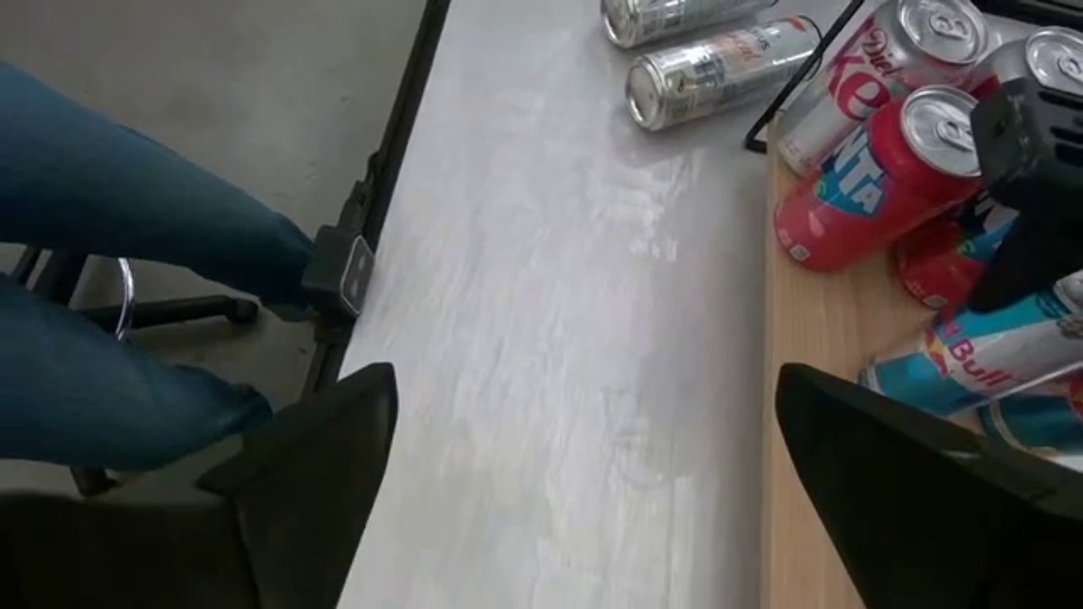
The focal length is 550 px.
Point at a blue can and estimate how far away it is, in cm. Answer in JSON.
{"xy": [978, 356], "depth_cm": 27.5}
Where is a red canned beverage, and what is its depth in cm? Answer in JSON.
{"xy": [897, 175], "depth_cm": 27.5}
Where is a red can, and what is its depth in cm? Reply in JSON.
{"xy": [945, 252], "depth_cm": 33.8}
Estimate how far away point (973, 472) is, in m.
0.069
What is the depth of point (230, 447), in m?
0.070
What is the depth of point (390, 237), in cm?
39.6
